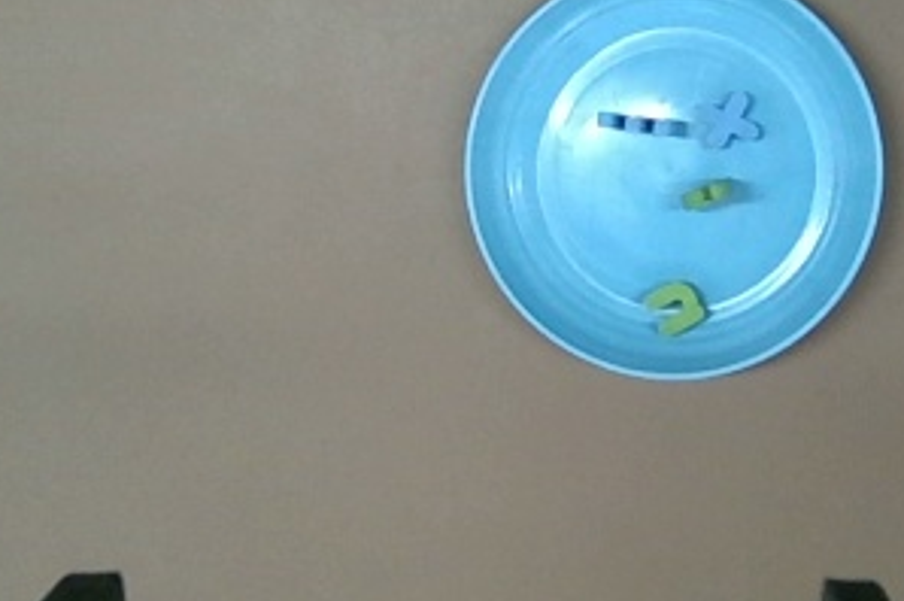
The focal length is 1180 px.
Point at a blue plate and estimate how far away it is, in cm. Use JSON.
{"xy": [678, 171], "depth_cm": 57.7}
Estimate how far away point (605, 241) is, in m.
0.587
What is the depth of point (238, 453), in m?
0.652
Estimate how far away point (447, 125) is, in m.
0.611
